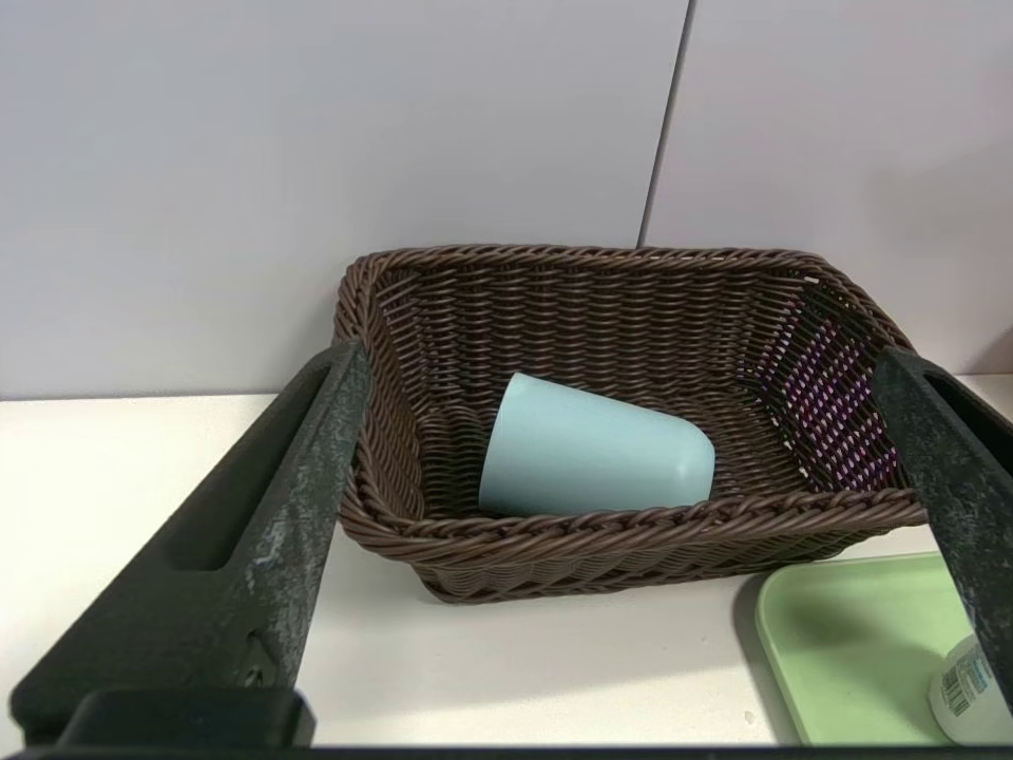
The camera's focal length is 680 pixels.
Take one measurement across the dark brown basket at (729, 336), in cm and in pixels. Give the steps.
Actual size ≈ 18.5 cm
Opposite edges: (614, 250), (637, 584)
Apparent size = √((637 − 614)² + (584 − 250)²) = 335 px
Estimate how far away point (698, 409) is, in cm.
44.7
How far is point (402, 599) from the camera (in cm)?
33.2
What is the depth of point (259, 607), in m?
0.074
